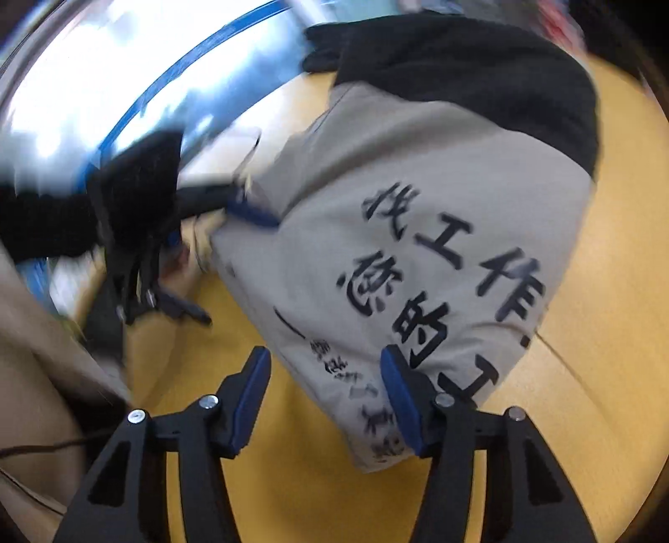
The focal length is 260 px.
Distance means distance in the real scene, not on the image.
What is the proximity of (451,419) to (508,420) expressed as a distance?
2.2cm

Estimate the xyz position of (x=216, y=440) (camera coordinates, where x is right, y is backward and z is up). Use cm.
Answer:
(-3.2, -6.2, -4.7)

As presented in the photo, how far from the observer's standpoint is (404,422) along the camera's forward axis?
79 millimetres

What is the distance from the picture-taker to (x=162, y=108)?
1051 mm

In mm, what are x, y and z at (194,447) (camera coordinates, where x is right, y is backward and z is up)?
(-36, -53, -45)

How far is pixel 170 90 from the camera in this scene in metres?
1.006

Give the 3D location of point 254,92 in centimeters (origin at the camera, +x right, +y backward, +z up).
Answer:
(-43.8, -124.2, 121.1)

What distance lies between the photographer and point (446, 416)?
0.064 m

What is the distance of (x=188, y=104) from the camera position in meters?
1.110

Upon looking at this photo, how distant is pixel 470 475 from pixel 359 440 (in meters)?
0.080

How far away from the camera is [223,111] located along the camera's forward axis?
124.3 cm

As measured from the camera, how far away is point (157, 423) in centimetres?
6.4

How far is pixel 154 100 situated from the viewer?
3.278 ft

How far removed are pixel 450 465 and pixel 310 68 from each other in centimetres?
86.0

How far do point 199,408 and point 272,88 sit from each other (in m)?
1.793

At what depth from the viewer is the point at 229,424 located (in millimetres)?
68
